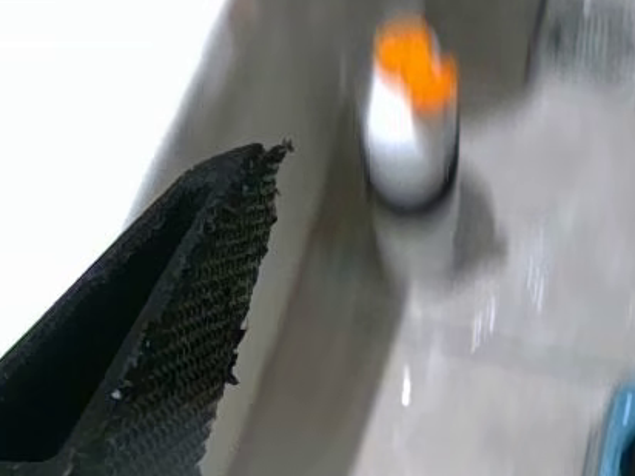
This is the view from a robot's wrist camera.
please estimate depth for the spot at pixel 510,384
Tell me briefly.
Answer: The spot at pixel 510,384 appears at a camera distance of 0.737 m.
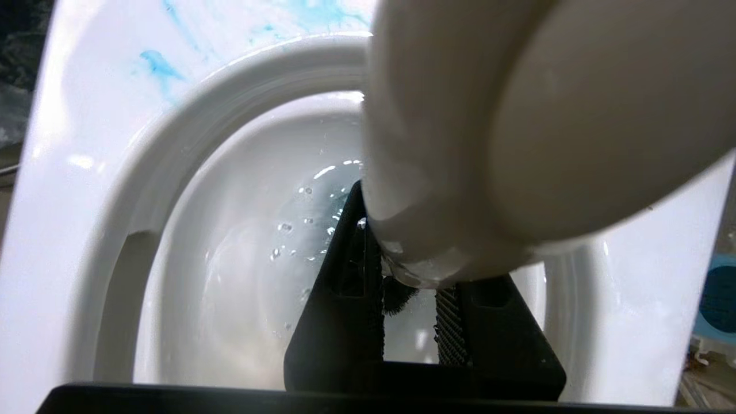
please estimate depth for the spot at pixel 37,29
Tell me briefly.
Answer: The spot at pixel 37,29 appears at a camera distance of 0.407 m.
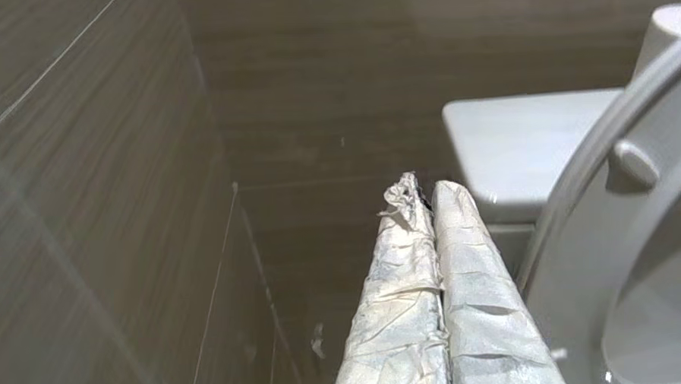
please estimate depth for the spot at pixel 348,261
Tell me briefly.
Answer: The spot at pixel 348,261 appears at a camera distance of 0.816 m.
